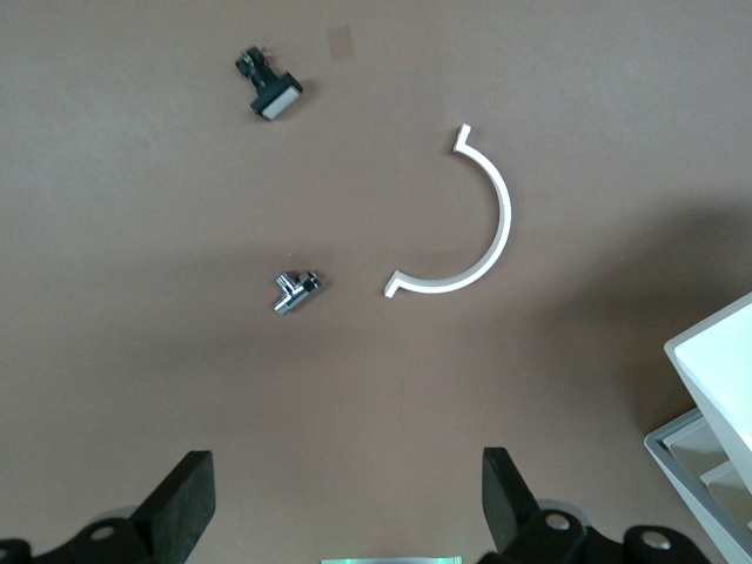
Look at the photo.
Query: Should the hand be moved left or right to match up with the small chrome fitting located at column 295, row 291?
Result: Should be left.
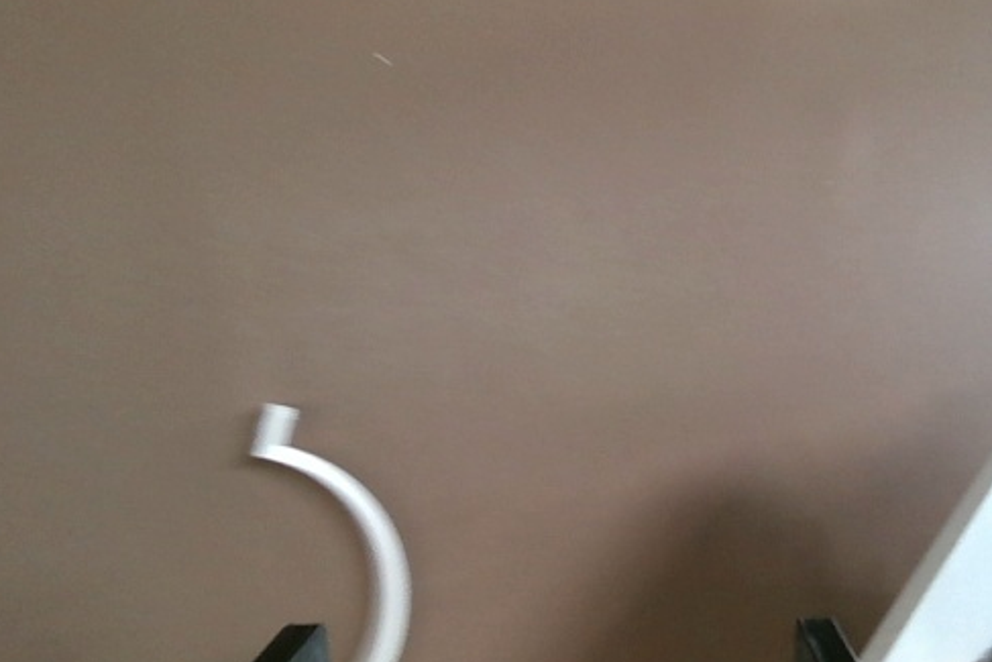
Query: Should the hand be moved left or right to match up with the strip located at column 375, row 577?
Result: Should be left.
